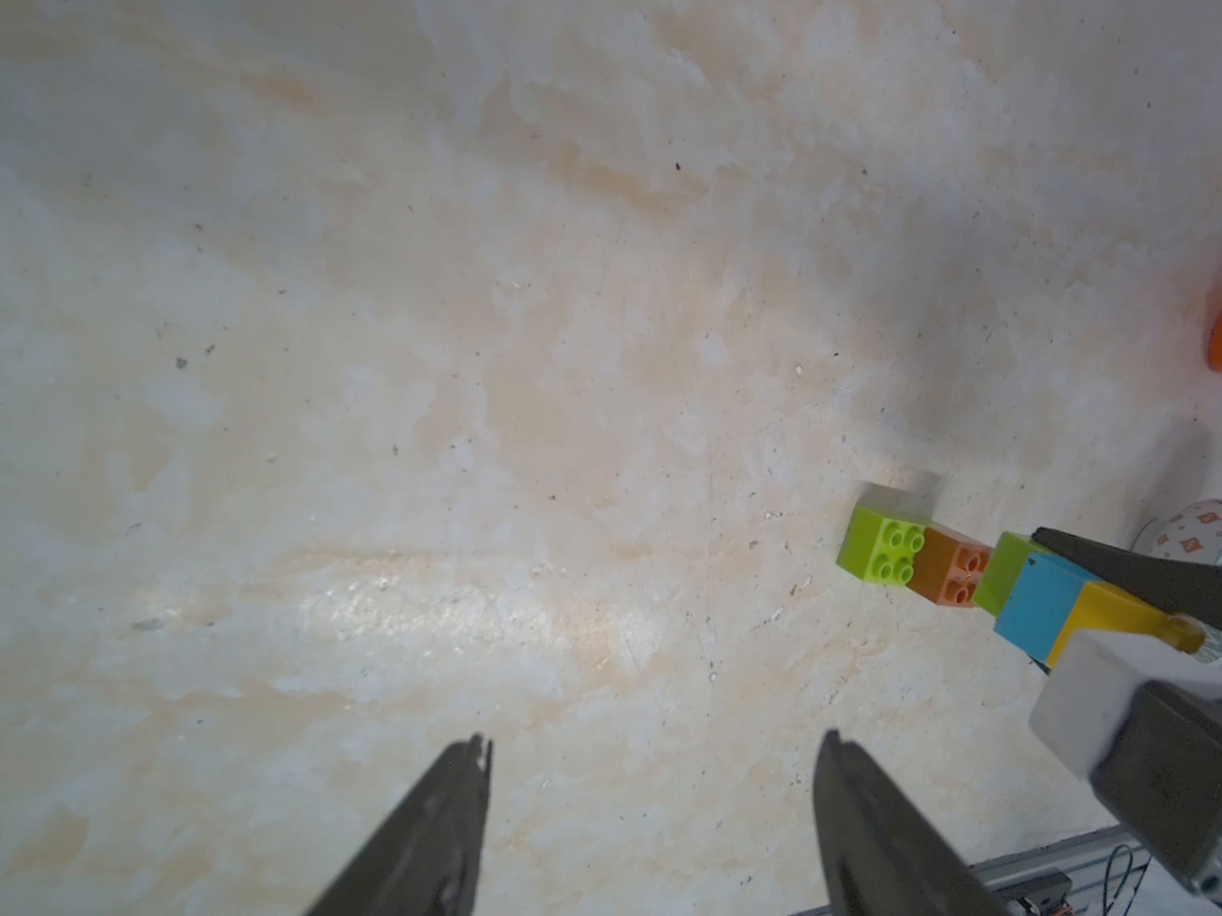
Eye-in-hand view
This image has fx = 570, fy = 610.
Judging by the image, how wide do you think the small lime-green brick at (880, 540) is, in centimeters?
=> 3.6
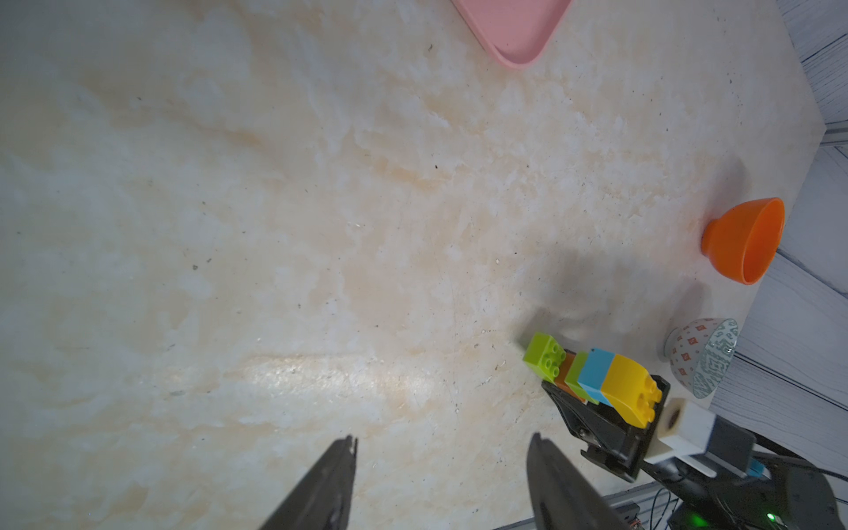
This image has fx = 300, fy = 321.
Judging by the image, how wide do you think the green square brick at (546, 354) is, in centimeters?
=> 3.4
